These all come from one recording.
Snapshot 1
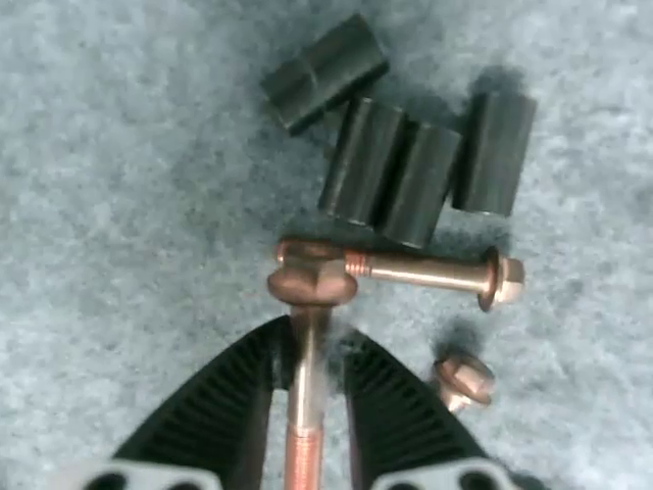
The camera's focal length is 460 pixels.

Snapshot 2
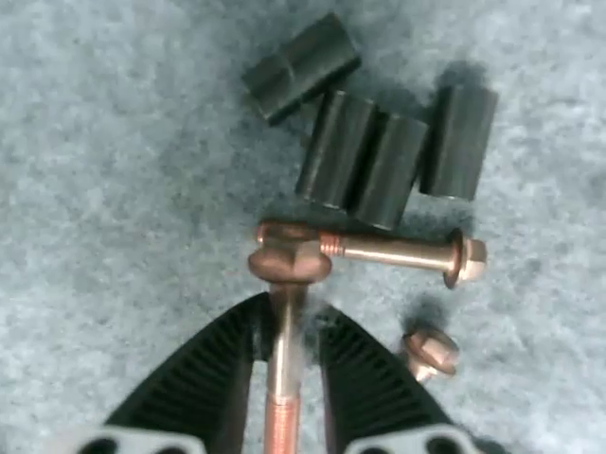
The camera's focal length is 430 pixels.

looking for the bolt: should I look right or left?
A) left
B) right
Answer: B) right
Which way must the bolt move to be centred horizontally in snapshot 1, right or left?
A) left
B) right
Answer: A) left
